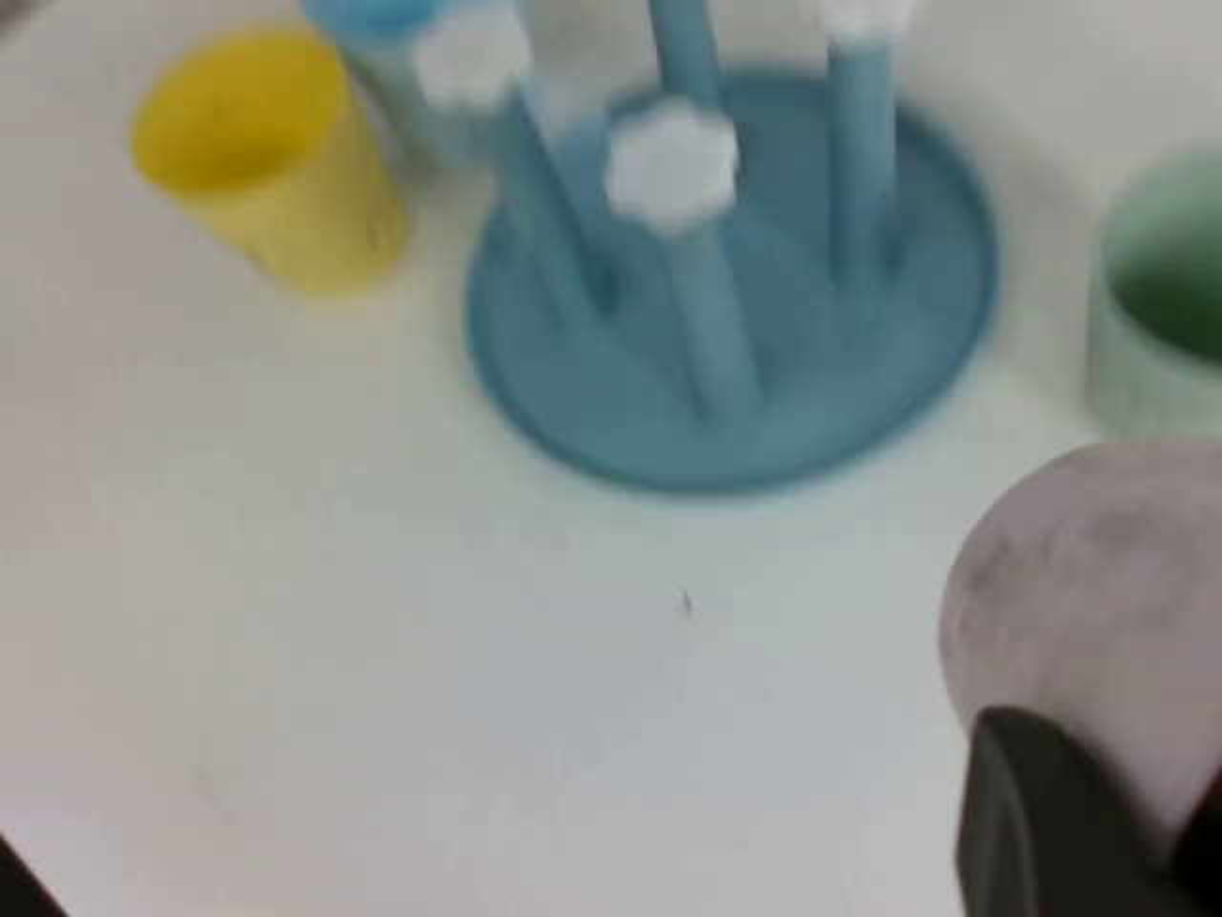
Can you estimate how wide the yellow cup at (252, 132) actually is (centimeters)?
6.7 cm
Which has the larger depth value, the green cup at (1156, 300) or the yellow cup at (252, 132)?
The yellow cup
